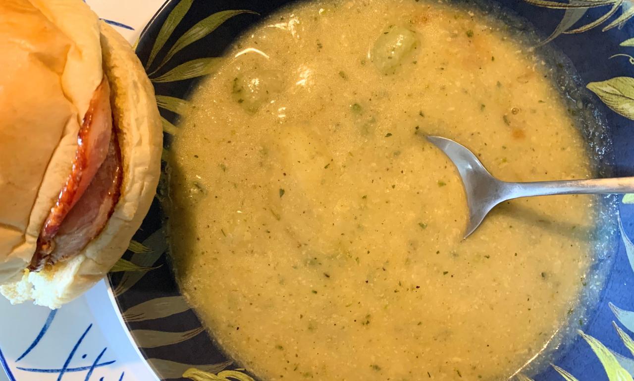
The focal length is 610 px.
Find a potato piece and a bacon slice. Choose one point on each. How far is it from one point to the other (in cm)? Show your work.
Potato piece: pixel (256, 88), depth ~ 25.8 cm
Bacon slice: pixel (79, 172), depth ~ 19.0 cm
Offset across the image ~ 6.1 cm
Depth offset = 25.8 - 19.0 = 6.8 cm
Distance = sqrt(offset across the image**2 + depth offset**2) = sqrt(6.1**2 + 6.8**2) = 9.1 cm
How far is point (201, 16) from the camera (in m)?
0.247
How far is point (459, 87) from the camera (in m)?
0.257
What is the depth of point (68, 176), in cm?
19.1
